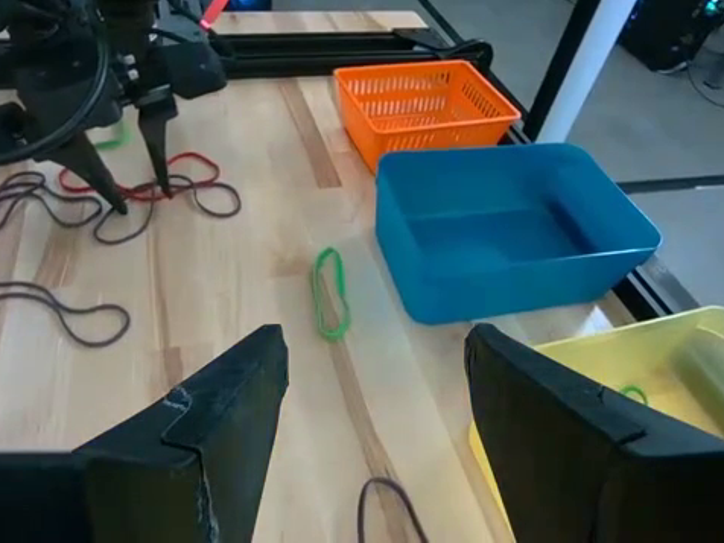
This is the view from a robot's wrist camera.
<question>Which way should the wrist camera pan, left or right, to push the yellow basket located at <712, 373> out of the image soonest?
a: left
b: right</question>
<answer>a</answer>
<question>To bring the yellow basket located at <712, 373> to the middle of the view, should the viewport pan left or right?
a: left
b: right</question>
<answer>b</answer>
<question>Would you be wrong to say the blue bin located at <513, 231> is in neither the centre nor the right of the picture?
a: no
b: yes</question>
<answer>b</answer>
